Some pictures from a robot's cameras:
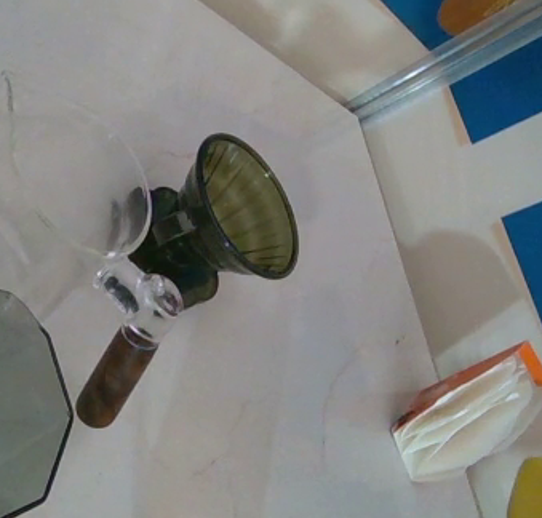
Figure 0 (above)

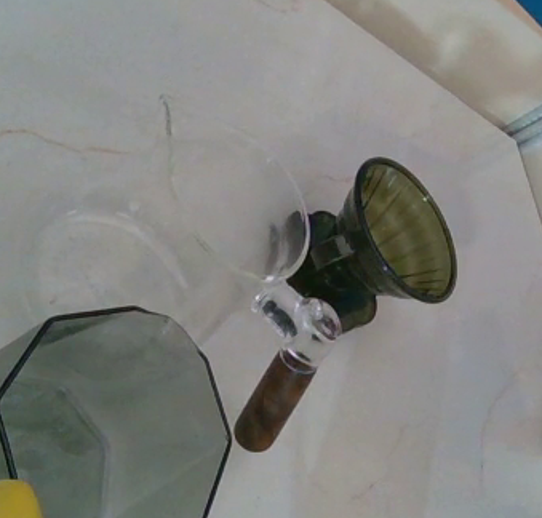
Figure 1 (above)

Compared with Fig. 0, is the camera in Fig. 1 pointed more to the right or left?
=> left
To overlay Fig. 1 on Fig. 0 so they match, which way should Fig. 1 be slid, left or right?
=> left
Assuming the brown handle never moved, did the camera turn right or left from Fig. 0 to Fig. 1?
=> left
